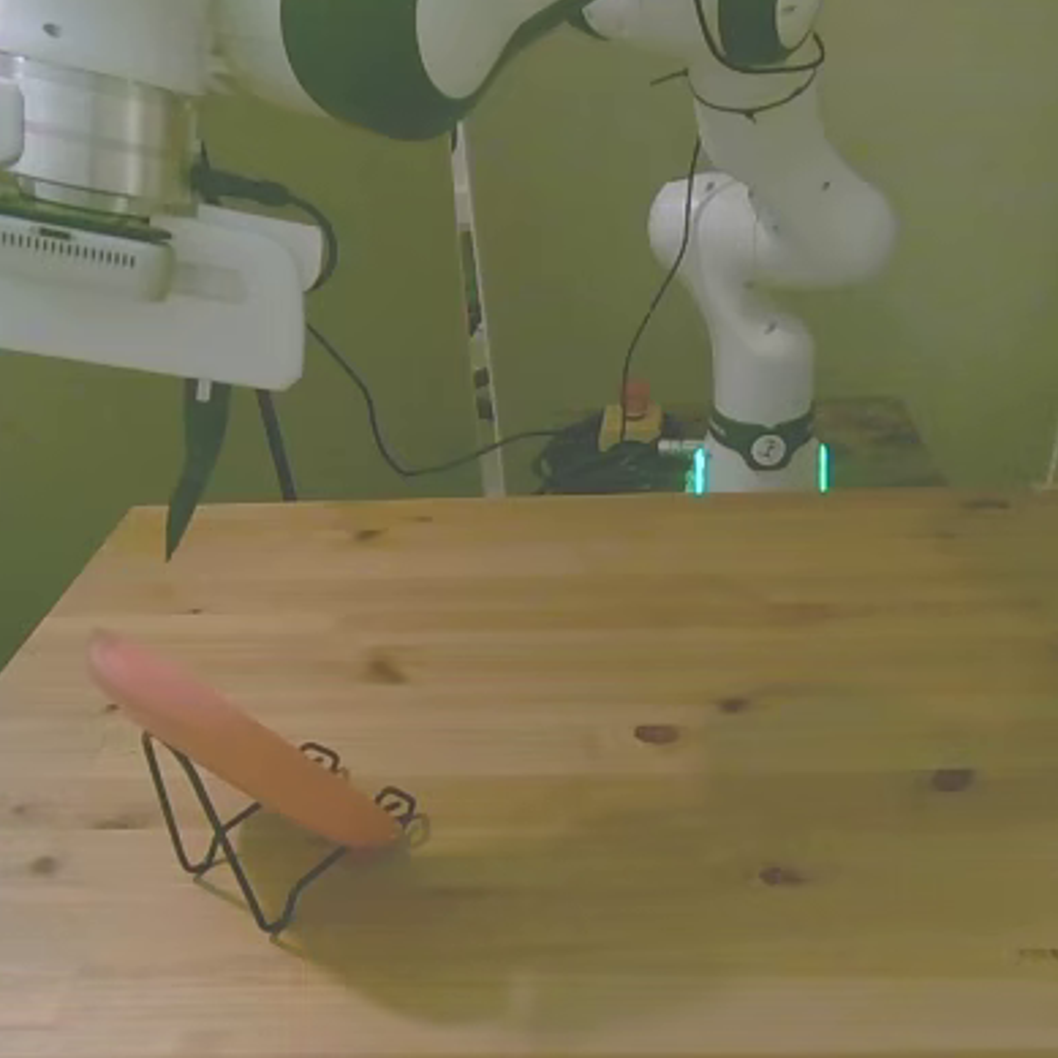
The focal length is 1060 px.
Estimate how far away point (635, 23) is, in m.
0.80
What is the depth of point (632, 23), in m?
0.80
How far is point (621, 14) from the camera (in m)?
0.80
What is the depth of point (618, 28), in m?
0.82
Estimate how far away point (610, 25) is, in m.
0.82
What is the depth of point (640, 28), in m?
0.80
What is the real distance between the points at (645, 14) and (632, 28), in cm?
2.5
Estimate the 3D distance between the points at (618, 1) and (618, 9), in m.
0.007
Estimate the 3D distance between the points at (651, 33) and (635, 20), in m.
0.02
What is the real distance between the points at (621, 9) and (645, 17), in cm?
2.2
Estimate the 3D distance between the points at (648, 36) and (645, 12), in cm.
2.7
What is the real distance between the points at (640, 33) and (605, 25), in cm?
3.6
